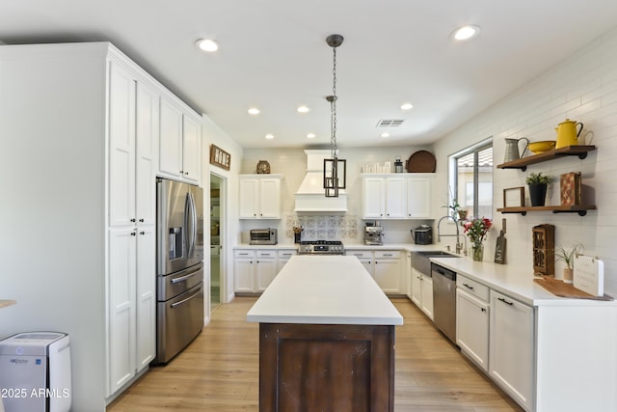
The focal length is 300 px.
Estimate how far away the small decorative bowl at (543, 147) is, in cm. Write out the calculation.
Edge pixels: (528, 149), (555, 144)
True size ≈ 22.8 cm
Apparent size = sqrt((555 - 528)^2 + (149 - 144)^2) = 27 px
Depth = focal length * true size / apparent size = 300 * 22.8 / 27 = 253.3 cm
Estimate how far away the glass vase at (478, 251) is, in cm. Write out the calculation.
Edge pixels: (477, 242), (477, 261)
True size ≈ 21.6 cm
Apparent size = 261 - 242 = 19 px
Depth = focal length * true size / apparent size = 300 * 21.6 / 19 = 341.1 cm
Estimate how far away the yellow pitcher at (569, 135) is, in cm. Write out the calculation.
Edge pixels: (569, 119), (569, 146)
True size ≈ 20.4 cm
Apparent size = 146 - 119 = 27 px
Depth = focal length * true size / apparent size = 300 * 20.4 / 27 = 226.7 cm
